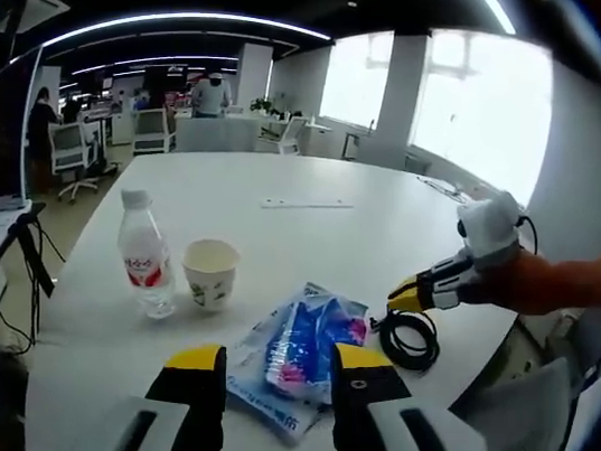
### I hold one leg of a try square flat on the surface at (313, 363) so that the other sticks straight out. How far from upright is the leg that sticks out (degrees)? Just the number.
13

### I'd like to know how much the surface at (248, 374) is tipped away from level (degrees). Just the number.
7

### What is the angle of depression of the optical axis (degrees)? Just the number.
28

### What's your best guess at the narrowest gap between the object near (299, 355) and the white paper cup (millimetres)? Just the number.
68

